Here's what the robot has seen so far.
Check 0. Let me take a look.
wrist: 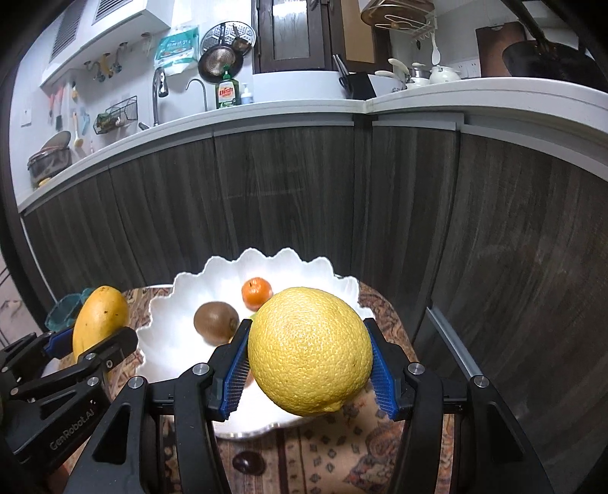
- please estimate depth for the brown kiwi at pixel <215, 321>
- approx. 266 mm
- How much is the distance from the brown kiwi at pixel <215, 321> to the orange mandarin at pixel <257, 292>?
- approx. 79 mm
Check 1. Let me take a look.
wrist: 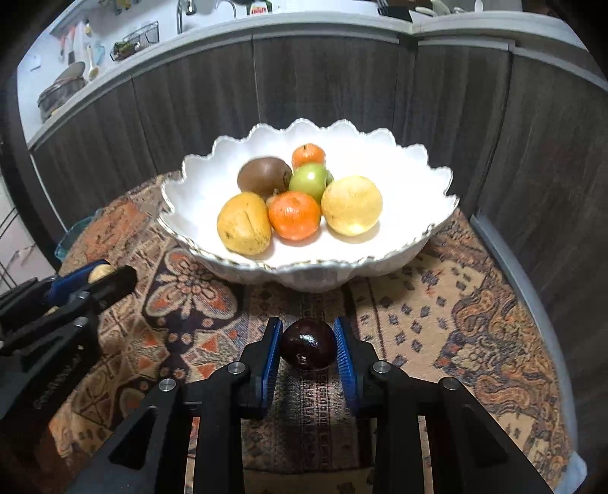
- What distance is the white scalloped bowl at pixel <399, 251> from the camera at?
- approx. 122 mm
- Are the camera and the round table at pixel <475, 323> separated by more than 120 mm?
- yes
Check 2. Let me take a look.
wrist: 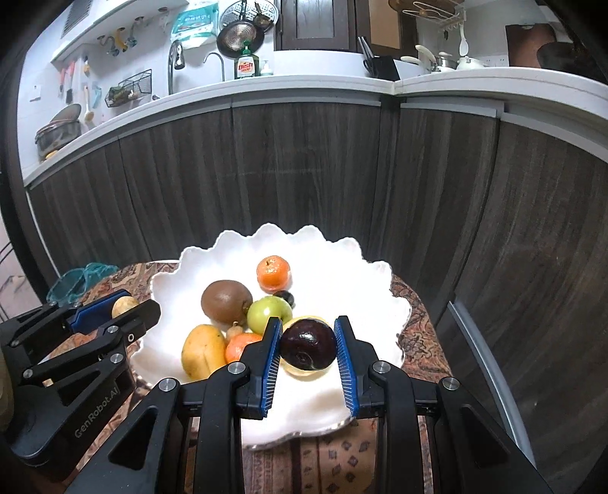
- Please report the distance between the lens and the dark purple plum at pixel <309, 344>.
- approx. 100 mm
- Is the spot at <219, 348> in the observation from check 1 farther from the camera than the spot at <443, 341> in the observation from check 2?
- no
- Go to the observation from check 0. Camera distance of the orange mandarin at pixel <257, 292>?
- approx. 326 mm
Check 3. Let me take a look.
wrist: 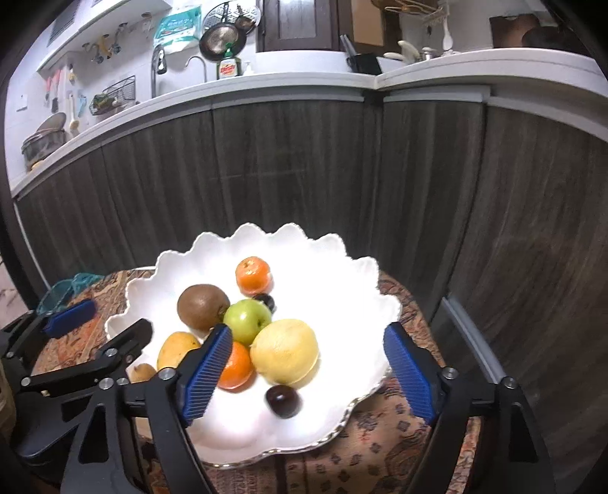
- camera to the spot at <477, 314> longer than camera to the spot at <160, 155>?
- no
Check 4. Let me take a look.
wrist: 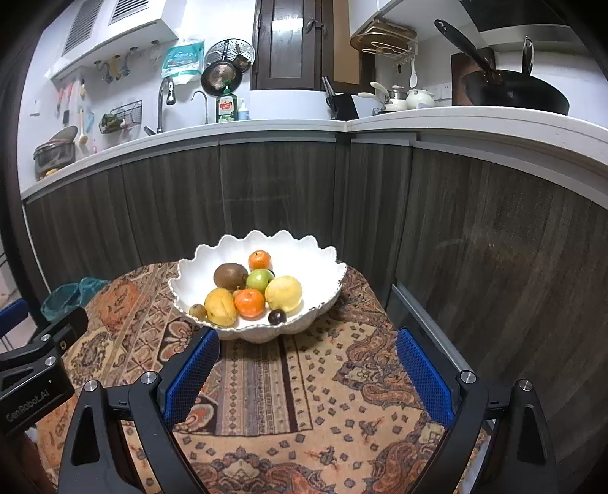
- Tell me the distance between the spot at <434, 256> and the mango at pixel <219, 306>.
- approx. 379 mm
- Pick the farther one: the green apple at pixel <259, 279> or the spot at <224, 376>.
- the green apple at pixel <259, 279>
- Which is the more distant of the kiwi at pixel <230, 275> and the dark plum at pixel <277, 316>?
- the kiwi
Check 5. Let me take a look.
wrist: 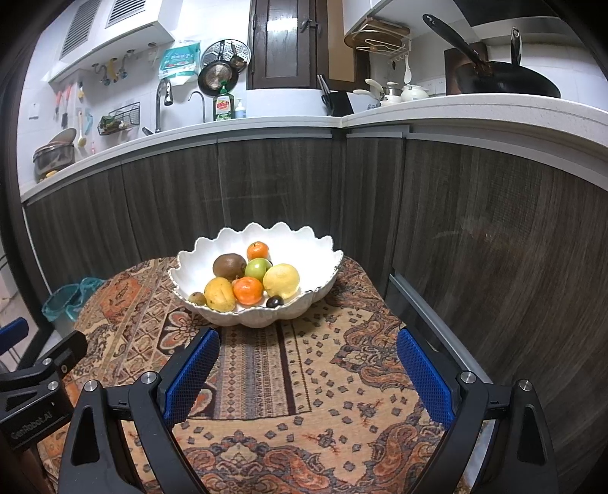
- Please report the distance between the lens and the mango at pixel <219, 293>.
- approx. 325 mm
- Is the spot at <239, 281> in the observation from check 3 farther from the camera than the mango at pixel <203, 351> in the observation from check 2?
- yes
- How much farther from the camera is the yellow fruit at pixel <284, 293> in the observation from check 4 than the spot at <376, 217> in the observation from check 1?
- 136 mm
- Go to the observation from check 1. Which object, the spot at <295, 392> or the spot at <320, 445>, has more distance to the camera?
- the spot at <295, 392>
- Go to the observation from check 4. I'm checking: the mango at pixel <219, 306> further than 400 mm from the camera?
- no
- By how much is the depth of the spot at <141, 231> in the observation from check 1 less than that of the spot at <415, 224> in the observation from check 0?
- 184 mm
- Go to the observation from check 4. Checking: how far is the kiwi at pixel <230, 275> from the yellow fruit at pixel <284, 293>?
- approx. 105 mm
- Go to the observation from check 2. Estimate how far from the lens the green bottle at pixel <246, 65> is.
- approx. 720 mm
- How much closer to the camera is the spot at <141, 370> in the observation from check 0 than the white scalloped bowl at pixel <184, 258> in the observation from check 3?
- 98 mm
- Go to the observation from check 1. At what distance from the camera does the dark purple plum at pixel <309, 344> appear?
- approx. 127 mm
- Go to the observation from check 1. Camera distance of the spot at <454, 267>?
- approx. 193 mm
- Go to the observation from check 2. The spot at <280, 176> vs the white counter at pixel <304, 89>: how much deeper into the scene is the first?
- approx. 141 mm
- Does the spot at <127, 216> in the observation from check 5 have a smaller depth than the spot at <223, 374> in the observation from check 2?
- no
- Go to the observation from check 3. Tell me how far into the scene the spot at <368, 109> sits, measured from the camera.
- approx. 515 mm
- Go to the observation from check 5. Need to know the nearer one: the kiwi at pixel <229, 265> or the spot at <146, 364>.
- the spot at <146, 364>
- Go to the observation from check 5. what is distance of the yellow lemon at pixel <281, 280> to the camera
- approx. 341 mm
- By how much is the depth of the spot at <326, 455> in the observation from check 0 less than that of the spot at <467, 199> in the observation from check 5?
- 123 mm
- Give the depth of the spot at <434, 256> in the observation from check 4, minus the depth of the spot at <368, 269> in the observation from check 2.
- 126 mm
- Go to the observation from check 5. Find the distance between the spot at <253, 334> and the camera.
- approx. 309 mm
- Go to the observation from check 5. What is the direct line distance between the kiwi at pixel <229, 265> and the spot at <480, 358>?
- approx. 446 mm
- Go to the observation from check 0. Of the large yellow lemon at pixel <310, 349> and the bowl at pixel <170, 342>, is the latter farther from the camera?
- yes
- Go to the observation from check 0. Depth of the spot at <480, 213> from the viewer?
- approx. 254 mm
